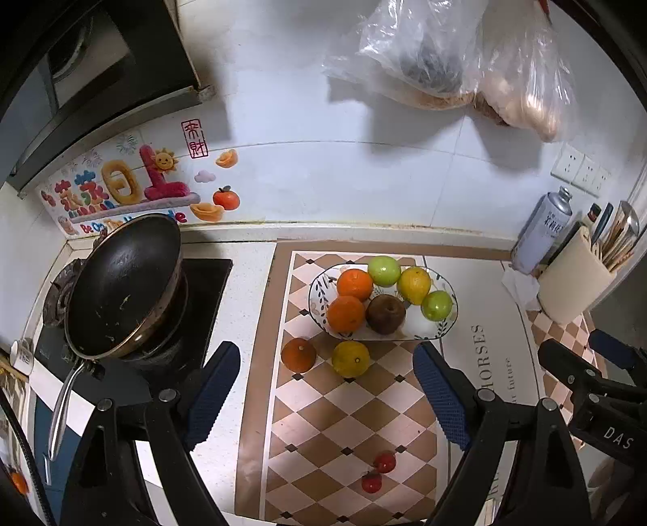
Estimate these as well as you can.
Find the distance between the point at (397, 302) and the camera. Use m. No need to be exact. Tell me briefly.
Measured from the camera, the point at (397, 302) is 0.39 meters away.
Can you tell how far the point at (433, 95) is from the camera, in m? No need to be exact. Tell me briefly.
From the viewpoint of this photo, the point at (433, 95) is 0.23 meters away.
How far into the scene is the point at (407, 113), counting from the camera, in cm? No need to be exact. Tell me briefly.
The camera sees the point at (407, 113) at a depth of 32 centimeters.
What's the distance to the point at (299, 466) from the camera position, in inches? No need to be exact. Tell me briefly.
The distance between the lens and the point at (299, 466) is 11 inches.
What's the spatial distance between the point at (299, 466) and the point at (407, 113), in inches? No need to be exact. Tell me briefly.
The straight-line distance between the point at (299, 466) and the point at (407, 113) is 23 inches.
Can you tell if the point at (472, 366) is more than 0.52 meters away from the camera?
nope
